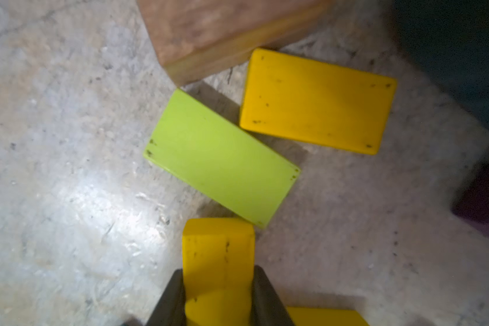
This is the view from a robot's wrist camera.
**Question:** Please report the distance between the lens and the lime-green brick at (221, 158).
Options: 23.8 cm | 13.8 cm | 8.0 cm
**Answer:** 8.0 cm

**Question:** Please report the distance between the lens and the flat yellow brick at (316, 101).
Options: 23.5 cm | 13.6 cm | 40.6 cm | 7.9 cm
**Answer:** 7.9 cm

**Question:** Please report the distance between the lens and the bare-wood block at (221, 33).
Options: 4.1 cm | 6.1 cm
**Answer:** 6.1 cm

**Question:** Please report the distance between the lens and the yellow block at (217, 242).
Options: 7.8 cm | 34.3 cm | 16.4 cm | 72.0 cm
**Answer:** 7.8 cm

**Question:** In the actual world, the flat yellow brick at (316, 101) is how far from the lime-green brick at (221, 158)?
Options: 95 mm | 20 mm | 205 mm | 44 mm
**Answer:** 44 mm

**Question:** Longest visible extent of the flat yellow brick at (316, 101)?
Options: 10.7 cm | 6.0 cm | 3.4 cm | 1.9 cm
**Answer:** 6.0 cm

